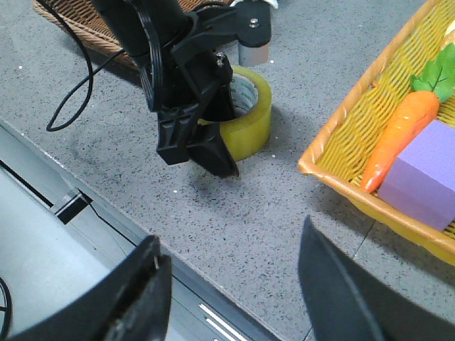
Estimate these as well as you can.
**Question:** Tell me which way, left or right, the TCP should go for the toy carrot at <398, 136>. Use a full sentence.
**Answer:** To reach the toy carrot at <398, 136>, the hand has to go right.

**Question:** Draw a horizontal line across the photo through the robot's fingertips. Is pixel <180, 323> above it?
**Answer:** No.

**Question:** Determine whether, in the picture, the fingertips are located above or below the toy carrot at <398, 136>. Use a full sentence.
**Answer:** The fingertips appear below the toy carrot at <398, 136> in the picture.

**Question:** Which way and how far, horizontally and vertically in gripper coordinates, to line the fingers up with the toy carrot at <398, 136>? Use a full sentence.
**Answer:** The alignment correction needed for the toy carrot at <398, 136> in the gripper's own frame is 16.3 centimetres right and 2.5 centimetres down.

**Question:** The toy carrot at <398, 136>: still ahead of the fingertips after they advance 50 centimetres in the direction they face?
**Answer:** no

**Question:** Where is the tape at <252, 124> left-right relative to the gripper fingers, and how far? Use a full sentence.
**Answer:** The left/right gap between the gripper fingers and the tape at <252, 124> measures 2.3 centimetres right.

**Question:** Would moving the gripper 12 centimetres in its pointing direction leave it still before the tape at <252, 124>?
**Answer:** yes

